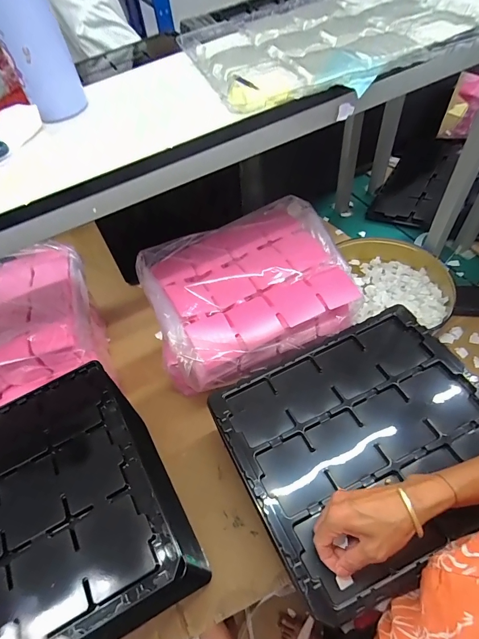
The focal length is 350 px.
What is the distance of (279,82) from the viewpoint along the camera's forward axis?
0.512 m

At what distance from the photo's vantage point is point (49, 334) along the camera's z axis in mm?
594

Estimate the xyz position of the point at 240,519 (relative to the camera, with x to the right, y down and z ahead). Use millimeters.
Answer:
(0, 364, 571)

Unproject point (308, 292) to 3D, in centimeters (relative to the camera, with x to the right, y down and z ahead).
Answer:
(12.3, -3.9, 65.6)

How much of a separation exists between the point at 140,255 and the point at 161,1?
5.314 feet

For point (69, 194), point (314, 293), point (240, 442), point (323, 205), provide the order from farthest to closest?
1. point (323, 205)
2. point (314, 293)
3. point (240, 442)
4. point (69, 194)

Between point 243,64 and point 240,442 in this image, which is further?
point 243,64

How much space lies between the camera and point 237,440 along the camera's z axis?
1.631 feet

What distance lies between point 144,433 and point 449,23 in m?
0.790

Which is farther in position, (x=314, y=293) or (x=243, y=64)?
(x=314, y=293)

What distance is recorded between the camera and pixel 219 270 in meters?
0.725

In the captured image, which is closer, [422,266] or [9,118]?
[9,118]

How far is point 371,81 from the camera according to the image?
0.497 meters

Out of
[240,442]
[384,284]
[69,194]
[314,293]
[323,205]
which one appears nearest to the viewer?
[69,194]

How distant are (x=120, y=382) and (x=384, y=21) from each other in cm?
74.7

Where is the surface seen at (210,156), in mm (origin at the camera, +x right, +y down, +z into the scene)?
(-40, -200, 479)

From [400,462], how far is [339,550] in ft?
0.487

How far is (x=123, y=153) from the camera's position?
615 millimetres

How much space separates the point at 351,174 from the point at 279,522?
1.008 meters

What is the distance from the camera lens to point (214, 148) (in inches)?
18.72

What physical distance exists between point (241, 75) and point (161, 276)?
1.118 feet

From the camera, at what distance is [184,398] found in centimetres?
70.9

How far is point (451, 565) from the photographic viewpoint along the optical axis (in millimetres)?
295
